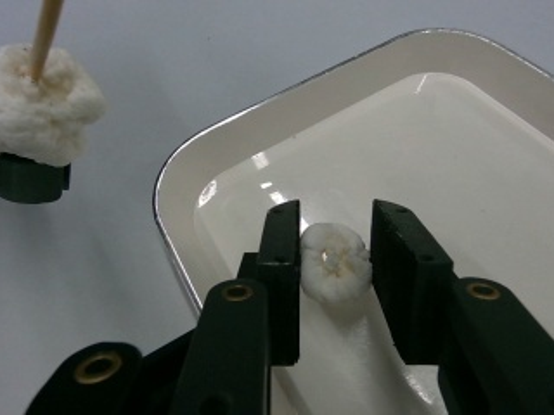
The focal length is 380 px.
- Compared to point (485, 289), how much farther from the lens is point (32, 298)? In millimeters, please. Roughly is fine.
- ~69 millimetres.
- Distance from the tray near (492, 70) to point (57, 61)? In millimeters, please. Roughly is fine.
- ~153 millimetres.
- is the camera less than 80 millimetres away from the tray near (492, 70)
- No.
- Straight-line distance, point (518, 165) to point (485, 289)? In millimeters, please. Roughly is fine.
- ~92 millimetres.
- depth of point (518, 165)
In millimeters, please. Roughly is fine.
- ~134 millimetres.
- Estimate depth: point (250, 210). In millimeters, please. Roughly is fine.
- ~140 millimetres.
